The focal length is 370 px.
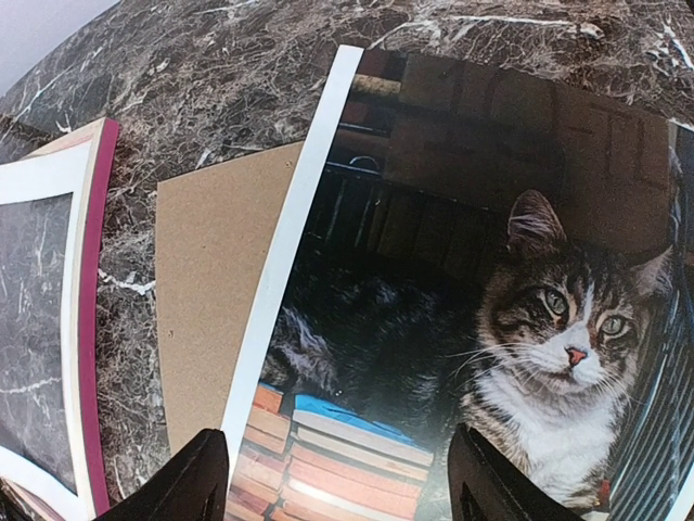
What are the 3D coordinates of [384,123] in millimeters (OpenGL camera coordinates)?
(27, 80, -203)

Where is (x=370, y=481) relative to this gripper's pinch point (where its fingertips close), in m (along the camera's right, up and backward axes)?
(0.018, -0.070, -0.088)

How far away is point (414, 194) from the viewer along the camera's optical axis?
19.3 cm

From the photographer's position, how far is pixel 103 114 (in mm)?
306

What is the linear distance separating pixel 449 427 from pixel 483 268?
8.3 centimetres

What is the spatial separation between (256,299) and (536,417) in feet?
0.553

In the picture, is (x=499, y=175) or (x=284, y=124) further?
(x=284, y=124)

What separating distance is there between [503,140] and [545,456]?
0.169m

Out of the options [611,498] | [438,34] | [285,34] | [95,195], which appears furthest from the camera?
[95,195]

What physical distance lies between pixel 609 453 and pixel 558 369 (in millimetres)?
59

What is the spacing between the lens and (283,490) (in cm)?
19.7

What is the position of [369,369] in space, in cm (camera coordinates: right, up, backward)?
(1.7, -5.7, -19.0)

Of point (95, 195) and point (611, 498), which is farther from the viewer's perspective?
point (95, 195)

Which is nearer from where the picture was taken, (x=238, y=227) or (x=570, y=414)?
(x=570, y=414)

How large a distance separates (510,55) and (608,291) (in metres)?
0.148

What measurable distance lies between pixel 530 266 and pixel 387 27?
0.584ft

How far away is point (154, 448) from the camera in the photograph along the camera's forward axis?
237 millimetres

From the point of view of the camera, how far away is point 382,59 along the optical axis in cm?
21.0

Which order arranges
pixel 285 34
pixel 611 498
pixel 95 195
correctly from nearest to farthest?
1. pixel 611 498
2. pixel 285 34
3. pixel 95 195

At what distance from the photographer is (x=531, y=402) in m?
0.160

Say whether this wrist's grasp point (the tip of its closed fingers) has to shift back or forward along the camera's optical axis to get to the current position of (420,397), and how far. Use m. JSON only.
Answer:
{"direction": "forward", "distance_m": 0.086}

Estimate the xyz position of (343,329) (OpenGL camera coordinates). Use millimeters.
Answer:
(3, -36, -197)

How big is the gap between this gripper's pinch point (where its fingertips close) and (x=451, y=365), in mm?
101

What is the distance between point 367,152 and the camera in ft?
0.671

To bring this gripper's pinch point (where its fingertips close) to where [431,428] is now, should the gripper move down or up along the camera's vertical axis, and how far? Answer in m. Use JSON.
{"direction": "down", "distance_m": 0.034}

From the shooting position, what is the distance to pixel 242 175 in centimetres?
23.0

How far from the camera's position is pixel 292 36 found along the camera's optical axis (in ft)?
0.785
